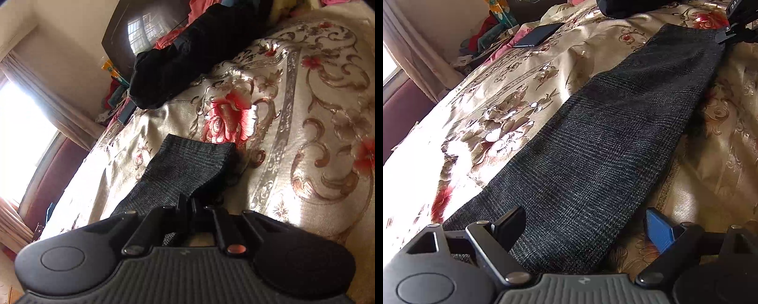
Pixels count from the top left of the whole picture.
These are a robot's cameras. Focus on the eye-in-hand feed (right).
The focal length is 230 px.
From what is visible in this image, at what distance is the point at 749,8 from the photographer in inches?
6.30

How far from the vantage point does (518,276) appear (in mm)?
62

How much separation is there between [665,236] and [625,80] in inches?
8.79

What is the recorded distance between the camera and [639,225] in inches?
5.82

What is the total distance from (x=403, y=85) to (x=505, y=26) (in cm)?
106.3

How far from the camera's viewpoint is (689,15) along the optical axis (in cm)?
38.3

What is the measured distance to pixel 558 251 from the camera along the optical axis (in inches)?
6.14

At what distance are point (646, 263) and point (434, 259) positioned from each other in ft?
0.396

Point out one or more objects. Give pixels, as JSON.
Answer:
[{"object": "floral bedspread", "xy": [490, 104]}]

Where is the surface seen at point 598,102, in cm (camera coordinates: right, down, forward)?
(3.3, -5.9, 26.7)

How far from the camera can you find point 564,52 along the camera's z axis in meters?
0.440

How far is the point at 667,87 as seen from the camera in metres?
0.241

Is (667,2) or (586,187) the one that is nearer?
(586,187)

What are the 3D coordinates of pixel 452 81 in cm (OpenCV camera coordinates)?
(-106.4, -63.9, 177.9)

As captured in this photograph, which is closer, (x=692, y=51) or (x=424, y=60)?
(x=692, y=51)

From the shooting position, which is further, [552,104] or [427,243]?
[552,104]

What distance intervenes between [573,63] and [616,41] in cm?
11.1

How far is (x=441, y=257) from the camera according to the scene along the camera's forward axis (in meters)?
0.065
